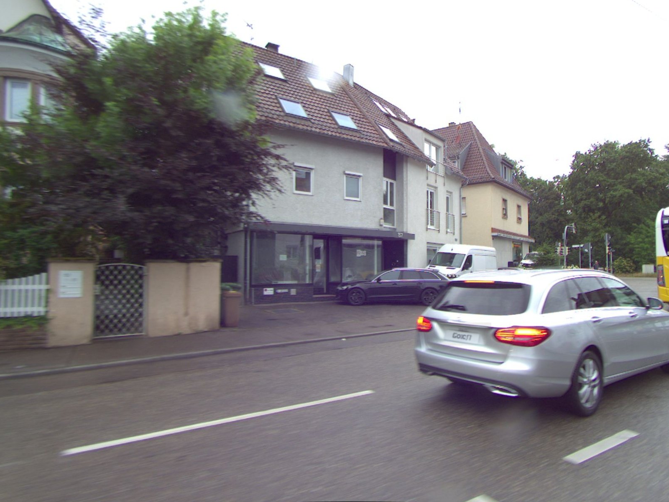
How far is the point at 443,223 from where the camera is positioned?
24.5m

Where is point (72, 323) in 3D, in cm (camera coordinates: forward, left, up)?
(898, 552, -148)

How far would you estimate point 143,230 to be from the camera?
8.63 m

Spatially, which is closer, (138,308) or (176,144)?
(176,144)

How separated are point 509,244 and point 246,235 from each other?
84.7 ft

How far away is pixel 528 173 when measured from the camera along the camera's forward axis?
2727 inches

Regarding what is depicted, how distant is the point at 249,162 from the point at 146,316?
422 centimetres

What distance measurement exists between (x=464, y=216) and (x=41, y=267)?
1104 inches

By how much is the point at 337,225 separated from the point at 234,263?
453cm

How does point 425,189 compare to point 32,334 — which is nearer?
point 32,334

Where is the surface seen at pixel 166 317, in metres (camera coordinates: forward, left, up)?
(9.98, 3.98, -1.52)

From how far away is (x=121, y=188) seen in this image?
26.9ft

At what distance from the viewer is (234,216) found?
34.0 ft

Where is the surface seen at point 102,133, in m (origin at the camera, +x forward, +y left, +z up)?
(8.91, 4.85, 2.36)

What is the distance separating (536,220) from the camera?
2463 inches

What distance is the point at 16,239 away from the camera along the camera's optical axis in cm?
964

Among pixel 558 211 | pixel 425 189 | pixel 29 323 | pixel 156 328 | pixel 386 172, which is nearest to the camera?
pixel 29 323

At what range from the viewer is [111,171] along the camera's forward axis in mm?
8630

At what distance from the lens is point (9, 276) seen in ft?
34.3

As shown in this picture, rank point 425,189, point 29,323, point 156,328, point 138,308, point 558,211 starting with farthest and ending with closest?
point 558,211 → point 425,189 → point 138,308 → point 156,328 → point 29,323

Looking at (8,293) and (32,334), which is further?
(8,293)

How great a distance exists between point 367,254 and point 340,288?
12.1 feet

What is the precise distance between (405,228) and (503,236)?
624 inches
